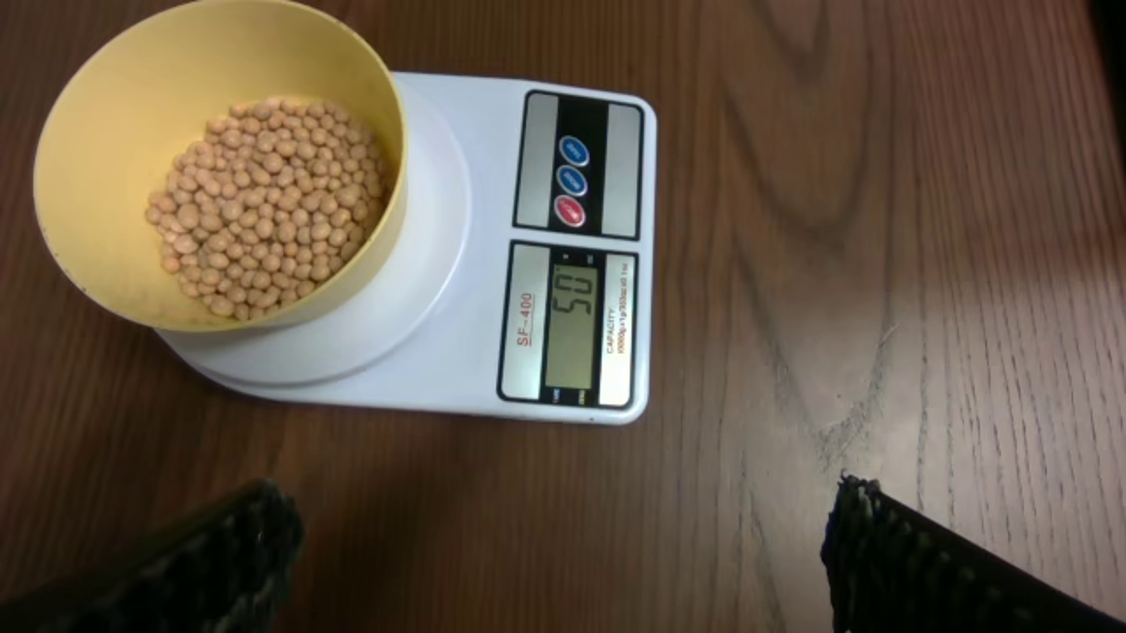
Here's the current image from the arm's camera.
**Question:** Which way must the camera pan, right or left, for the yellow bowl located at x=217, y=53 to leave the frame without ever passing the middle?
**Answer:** right

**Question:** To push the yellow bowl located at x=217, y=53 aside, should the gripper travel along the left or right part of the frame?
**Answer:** left

